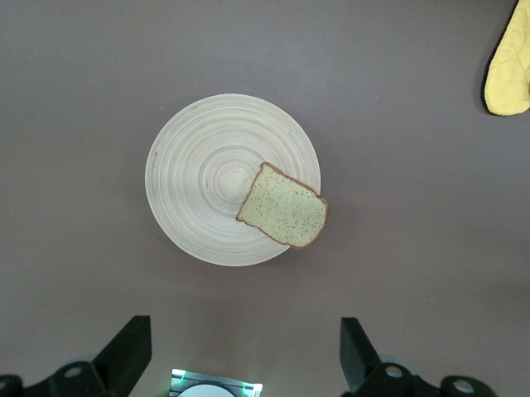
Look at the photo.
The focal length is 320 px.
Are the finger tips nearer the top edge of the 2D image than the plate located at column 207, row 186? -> No.
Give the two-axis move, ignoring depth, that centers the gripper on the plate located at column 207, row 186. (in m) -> Left by 0.099 metres, up by 0.054 metres.
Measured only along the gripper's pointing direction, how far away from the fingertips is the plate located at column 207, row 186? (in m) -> 0.420 metres.
